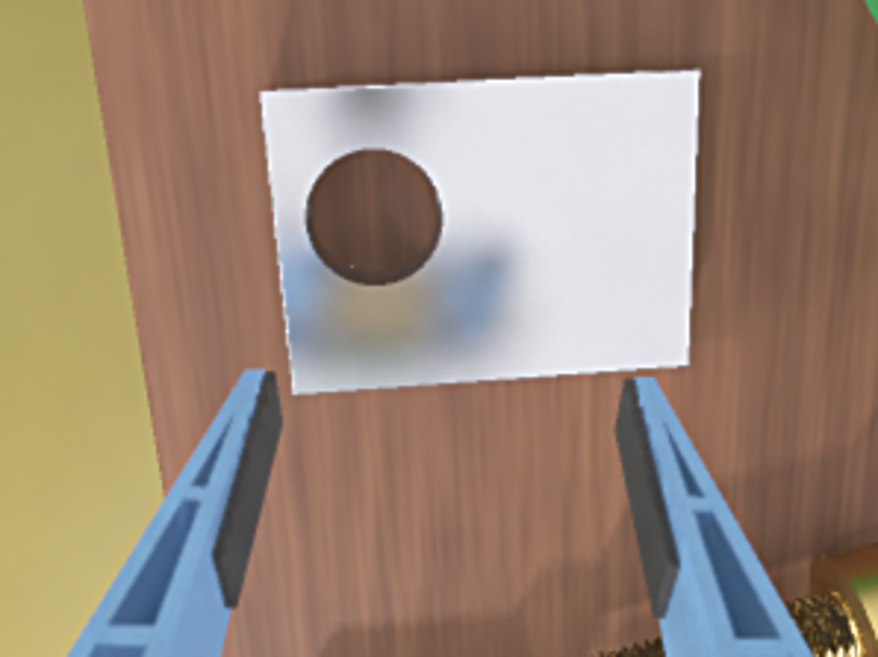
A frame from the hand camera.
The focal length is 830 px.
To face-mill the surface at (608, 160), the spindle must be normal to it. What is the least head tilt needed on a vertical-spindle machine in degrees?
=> 0
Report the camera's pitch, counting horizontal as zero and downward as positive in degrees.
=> 74
